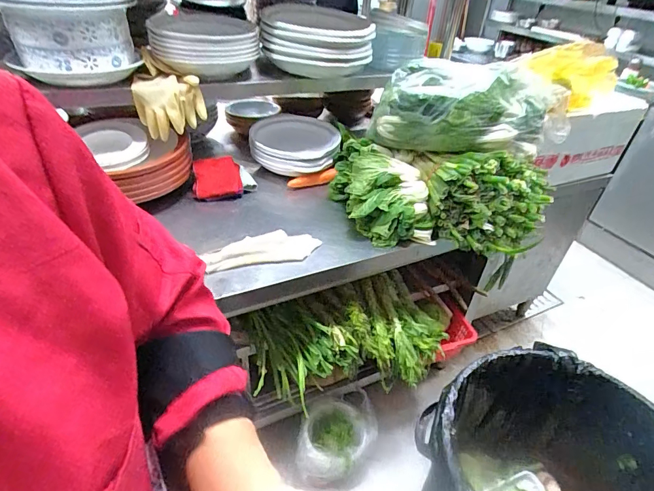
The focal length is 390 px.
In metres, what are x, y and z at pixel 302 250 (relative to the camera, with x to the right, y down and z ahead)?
(-0.064, 0.013, 1.031)

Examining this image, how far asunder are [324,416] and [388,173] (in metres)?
0.82

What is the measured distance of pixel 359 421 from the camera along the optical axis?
4.289 feet

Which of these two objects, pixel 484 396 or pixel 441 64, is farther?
pixel 441 64

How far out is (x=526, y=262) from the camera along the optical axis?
5.788 ft

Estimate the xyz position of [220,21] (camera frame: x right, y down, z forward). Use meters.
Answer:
(-0.313, -0.657, 1.153)

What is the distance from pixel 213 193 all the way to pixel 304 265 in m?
0.40

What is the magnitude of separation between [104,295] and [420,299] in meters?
1.30

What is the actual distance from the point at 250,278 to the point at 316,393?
0.58 meters

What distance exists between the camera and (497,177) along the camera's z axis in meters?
1.01

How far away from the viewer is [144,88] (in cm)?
100.7

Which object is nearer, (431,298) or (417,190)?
(417,190)

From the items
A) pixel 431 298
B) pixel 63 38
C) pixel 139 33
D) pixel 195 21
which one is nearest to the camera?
pixel 63 38

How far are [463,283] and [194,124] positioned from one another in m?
1.00

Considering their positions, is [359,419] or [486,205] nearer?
[486,205]

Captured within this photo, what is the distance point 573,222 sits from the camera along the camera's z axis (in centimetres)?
163.0

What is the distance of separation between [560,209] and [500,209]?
0.71 m

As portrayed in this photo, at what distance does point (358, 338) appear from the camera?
1.08m

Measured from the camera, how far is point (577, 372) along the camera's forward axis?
0.86 metres

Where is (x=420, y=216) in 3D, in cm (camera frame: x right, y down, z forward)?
(25.6, -8.0, 107.1)

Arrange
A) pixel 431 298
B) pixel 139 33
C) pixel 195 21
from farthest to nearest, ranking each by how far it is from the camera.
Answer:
pixel 431 298 → pixel 195 21 → pixel 139 33

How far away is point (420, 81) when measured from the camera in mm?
1151

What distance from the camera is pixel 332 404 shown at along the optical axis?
131.1cm
